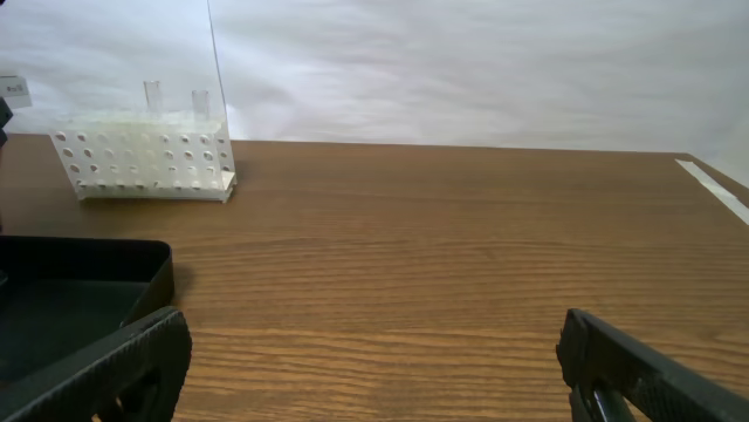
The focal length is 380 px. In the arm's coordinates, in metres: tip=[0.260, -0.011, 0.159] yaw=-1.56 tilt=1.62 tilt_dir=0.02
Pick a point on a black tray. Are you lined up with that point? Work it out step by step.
Black tray: at (84, 285)
Going straight down, the gripper lands: below the image
Offset right in the image ≈ -0.258 m
Offset up in the image ≈ 0.163 m
Image right, in the arm's axes = (cos(yaw), sin(yaw)) = (cos(-1.56), sin(-1.56)) = (0.011, -1.000)
Image up, in the arm's axes = (-sin(yaw), cos(yaw)) = (1.000, 0.011)
Move = offset right × image right + offset up × image up = -0.258 × (0.011, -1.000) + 0.163 × (1.000, 0.011) = (0.160, 0.260) m
New position = tip + move = (0.260, -0.011) + (0.160, 0.260) = (0.420, 0.249) m
Distance to move = √(0.160² + 0.260²) = 0.305 m
Lined up (within 0.02 m)? 0.305 ≥ 0.02, so no
